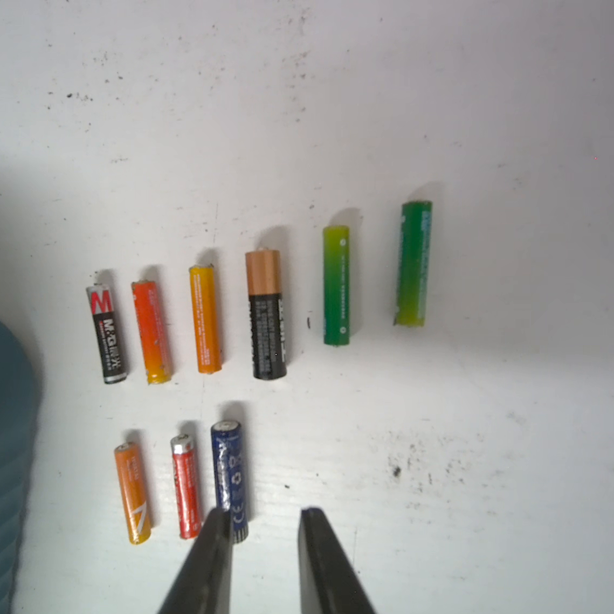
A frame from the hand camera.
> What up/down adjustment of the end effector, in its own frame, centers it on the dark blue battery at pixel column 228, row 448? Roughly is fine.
Move 1 in down.
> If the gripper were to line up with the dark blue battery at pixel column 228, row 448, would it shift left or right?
Left for the dark blue battery at pixel column 228, row 448.
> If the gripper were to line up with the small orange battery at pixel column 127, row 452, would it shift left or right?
Left for the small orange battery at pixel column 127, row 452.
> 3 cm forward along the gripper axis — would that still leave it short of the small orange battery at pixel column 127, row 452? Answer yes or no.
yes
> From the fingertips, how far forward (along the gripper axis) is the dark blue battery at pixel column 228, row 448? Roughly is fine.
That'd be 2 in.
